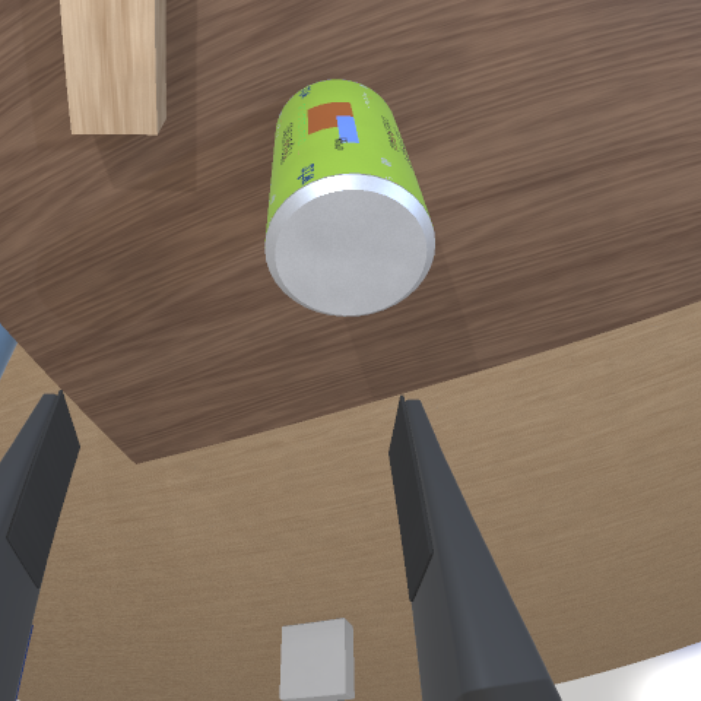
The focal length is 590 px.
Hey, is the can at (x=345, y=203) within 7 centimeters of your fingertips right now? No
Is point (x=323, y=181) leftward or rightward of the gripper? Right
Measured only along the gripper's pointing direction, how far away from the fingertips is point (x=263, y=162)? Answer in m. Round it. 0.23 meters
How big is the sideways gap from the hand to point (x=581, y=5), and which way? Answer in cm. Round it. Right by 17 centimeters
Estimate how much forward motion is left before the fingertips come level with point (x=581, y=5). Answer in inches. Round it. 9 inches
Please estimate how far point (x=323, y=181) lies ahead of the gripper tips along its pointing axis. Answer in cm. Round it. 11 centimeters
